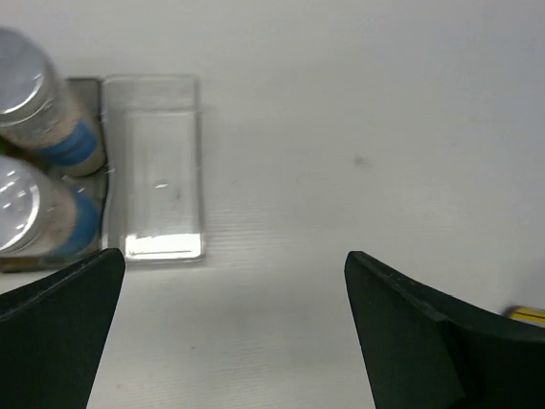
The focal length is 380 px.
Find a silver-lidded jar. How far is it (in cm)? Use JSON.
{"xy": [4, 81], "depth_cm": 21.6}
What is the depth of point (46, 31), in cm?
37.9
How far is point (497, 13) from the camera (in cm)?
42.8
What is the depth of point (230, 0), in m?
0.401
